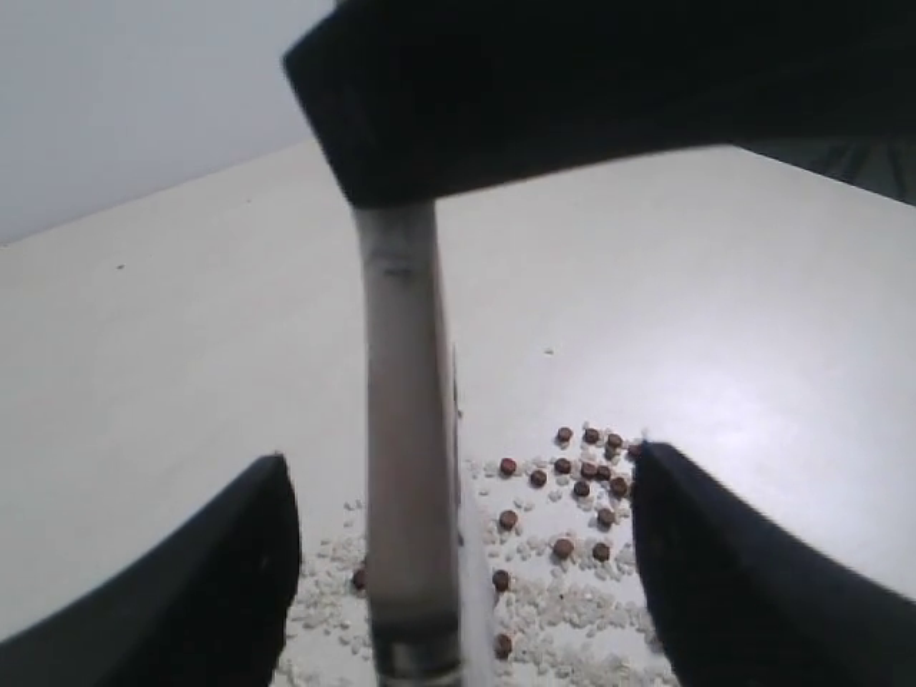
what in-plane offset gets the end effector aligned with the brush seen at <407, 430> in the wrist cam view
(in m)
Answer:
0.008 m left and 0.027 m up to line up with the brush seen at <407, 430>.
